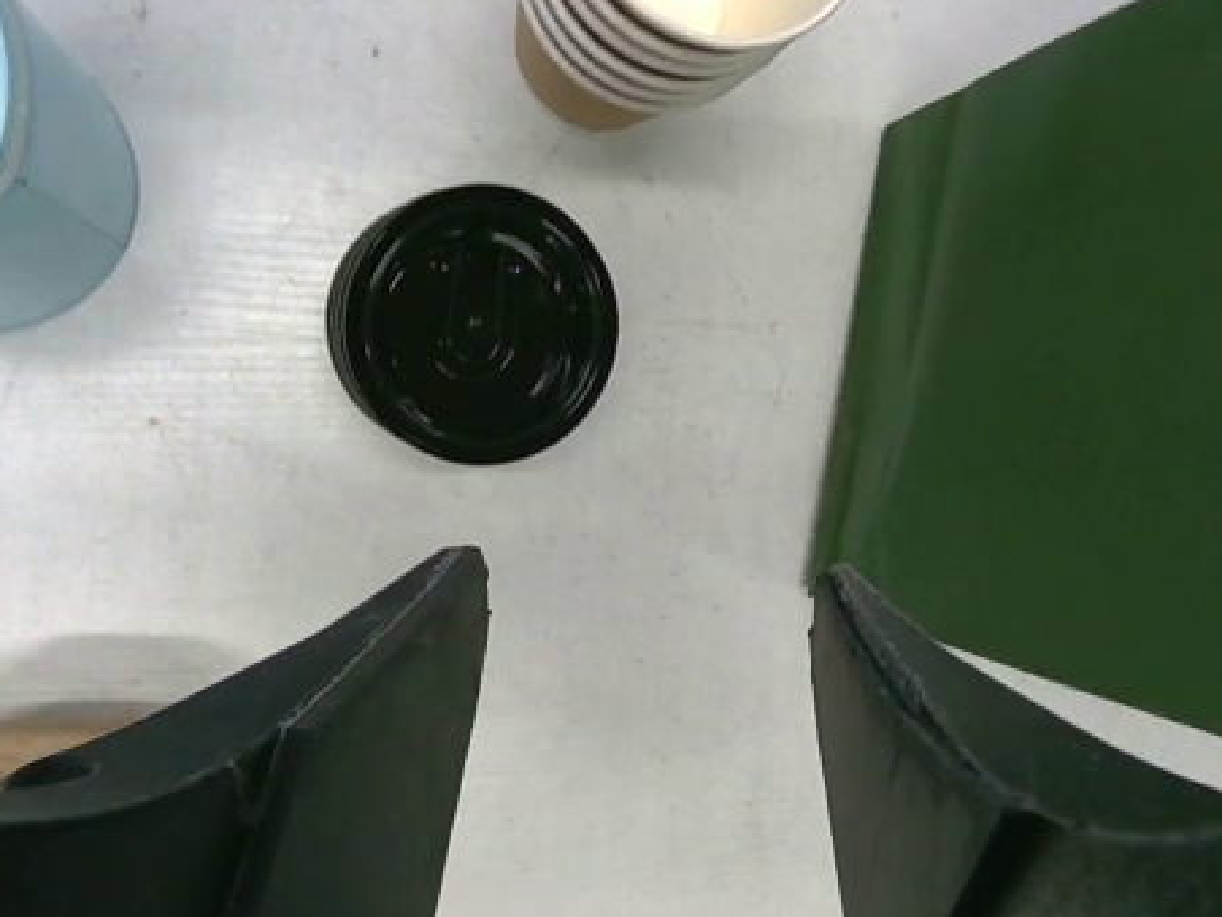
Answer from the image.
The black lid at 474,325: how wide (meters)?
0.091 meters
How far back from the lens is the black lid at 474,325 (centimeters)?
35.3 centimeters
